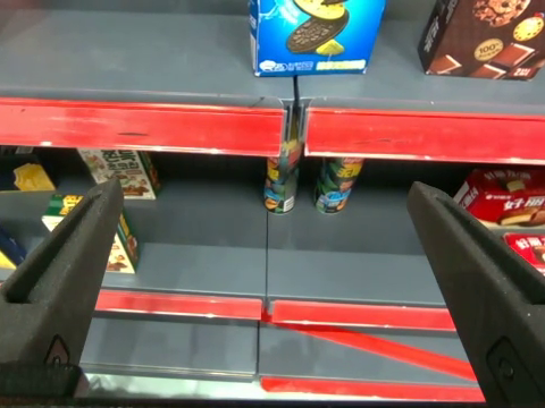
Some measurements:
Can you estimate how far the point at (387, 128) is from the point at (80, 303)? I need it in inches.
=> 11.5 inches
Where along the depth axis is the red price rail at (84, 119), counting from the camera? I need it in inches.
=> 12.0 inches
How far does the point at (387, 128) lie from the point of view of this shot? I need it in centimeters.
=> 32.5 centimeters
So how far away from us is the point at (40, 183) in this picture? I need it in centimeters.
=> 69.7 centimeters
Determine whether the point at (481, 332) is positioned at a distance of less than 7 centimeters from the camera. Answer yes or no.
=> no
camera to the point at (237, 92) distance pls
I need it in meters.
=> 0.308 meters
